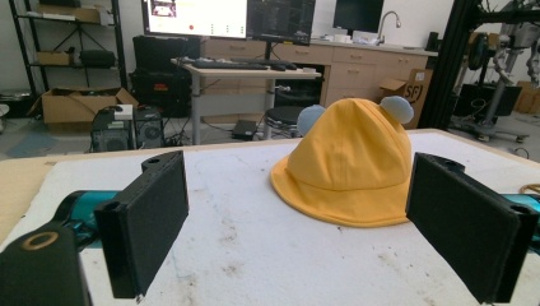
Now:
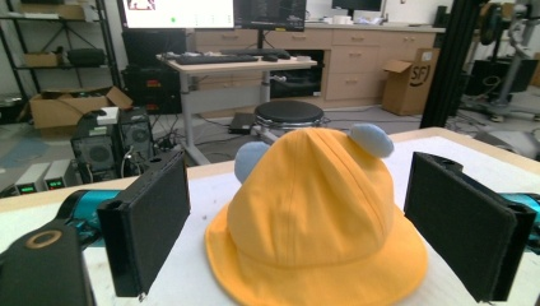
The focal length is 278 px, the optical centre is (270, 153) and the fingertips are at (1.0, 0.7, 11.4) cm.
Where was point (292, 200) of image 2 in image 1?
[342, 145]
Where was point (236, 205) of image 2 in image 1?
[299, 150]
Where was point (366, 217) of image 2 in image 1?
[396, 156]
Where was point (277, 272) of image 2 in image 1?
[332, 193]
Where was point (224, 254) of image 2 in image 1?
[288, 186]
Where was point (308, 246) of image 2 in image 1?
[356, 175]
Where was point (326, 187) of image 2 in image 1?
[366, 137]
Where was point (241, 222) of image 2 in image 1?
[304, 161]
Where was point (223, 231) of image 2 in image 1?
[284, 173]
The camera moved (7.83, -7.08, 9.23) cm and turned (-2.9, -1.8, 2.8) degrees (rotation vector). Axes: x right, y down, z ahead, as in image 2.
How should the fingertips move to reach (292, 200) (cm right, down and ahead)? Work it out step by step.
In image 1: (342, 145)
Lens distortion: small
With the camera's turn undone = (342, 145) rotated by (2.9, 1.8, -2.8) degrees = (351, 127)
Parallax in y = 127 - 200 = -73 px
Pixels from centre = 127 - 153 = -26 px
Depth = (focal length · move down - pixels from centre · move ahead) / parallax = (278 · (-7.08) - (-26) · 9.23) / (-73) = (-1968.24 - (-239.98)) / (-73) = -1728.26 / (-73) = 23.7 cm
Right of the camera = (x - centre x) · depth / focal length = (292 - 270) · 23.7 / 278 = 1.9 cm
Down from the camera = (y - centre y) · depth / focal length = (200 - 153) · 23.7 / 278 = 4.0 cm
Offset = (right, down, depth) - fingertips = (1.9, 4.0, 23.7) - (1.0, 0.7, 11.4) = (0.9, 3.3, 12.3) cm
Between the fingers? no
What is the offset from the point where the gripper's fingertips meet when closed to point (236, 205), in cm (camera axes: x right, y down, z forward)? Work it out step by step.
In image 1: (299, 150)
Lens distortion: small
With the camera's turn undone = (299, 150) rotated by (2.9, 1.8, -2.8) degrees = (307, 134)
Parallax in x = 307 - 236 = 71 px
Pixels from centre = 307 - 270 = 37 px
Depth = (focal length · move right - pixels from centre · move ahead) / parallax = (278 · 7.83 - 37 · 9.23) / 71 = (2176.74 - 341.51) / 71 = 1835.23 / 71 = 25.8 cm
Right of the camera = (x - centre x) · depth / focal length = (236 - 270) · 25.8 / 278 = -3.2 cm
Down from the camera = (y - centre y) · depth / focal length = (205 - 153) · 25.8 / 278 = 4.8 cm
Offset = (right, down, depth) - fingertips = (-3.2, 4.8, 25.8) - (1.0, 0.7, 11.4) = (-4.2, 4.1, 14.4) cm
Between the fingers? no
